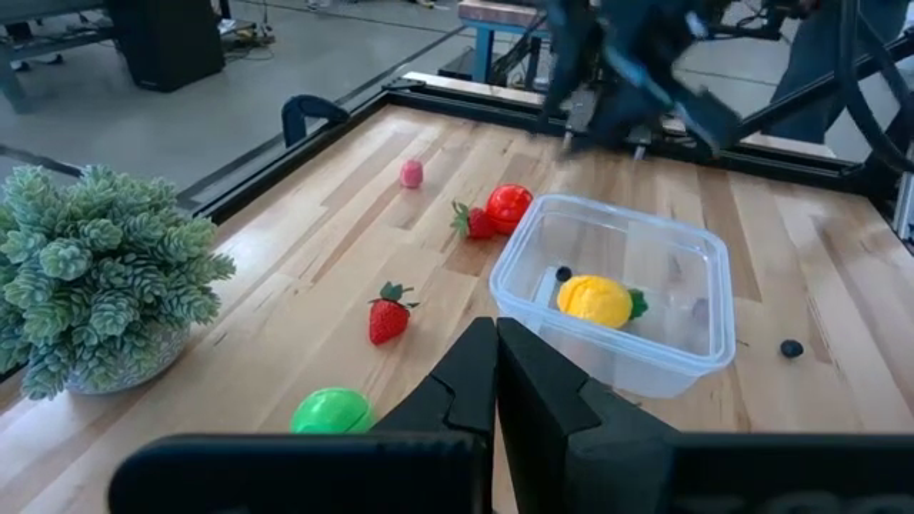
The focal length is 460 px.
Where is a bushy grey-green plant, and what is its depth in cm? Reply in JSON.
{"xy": [109, 264], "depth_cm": 25.6}
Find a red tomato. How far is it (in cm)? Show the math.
Position in the image: (509, 199)
Endpoints: (494, 225), (518, 186)
Span in pixels = √((518 - 494)² + (225 - 186)²) = 46 px
Actual span ≈ 4.9 cm
Distance from the camera = focal length · actual span / span in pixels = 460 · 4.9 / 46 = 49.0 cm
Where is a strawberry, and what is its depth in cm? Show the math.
Position in the image: (389, 319)
Endpoints: (374, 343), (402, 287)
Span in pixels = √((402 - 374)² + (343 - 287)²) = 63 px
Actual span ≈ 5.3 cm
Distance from the camera = focal length · actual span / span in pixels = 460 · 5.3 / 63 = 38.7 cm
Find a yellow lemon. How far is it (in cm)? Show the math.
Position in the image: (594, 299)
Endpoints: (562, 288), (642, 313)
Span in pixels = √((642 - 562)² + (313 - 288)²) = 84 px
Actual span ≈ 7.3 cm
Distance from the camera = focal length · actual span / span in pixels = 460 · 7.3 / 84 = 40.0 cm
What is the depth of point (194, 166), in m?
2.324
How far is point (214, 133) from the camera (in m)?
2.630
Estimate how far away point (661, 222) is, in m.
0.420
